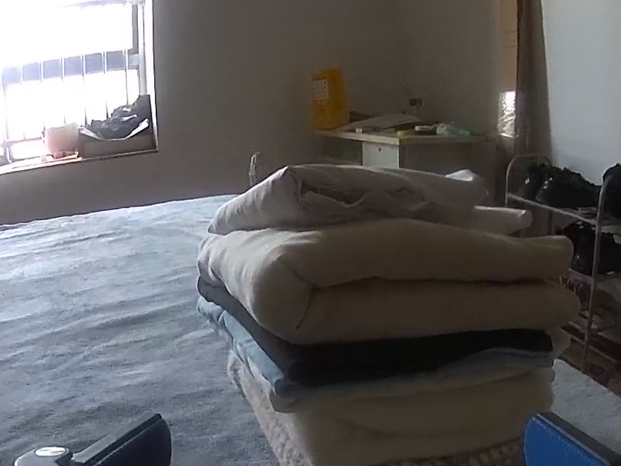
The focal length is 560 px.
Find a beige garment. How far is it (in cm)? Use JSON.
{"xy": [385, 276], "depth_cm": 34.8}
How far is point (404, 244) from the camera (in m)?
0.352
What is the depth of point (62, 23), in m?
2.481
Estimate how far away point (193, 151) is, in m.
2.306
